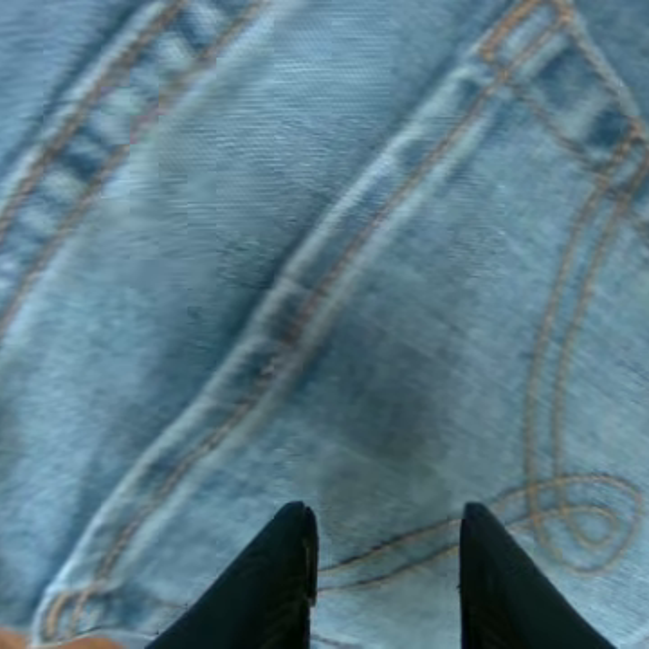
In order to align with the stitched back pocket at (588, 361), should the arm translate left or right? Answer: Right
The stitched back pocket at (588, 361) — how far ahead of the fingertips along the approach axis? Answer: 1.7 inches
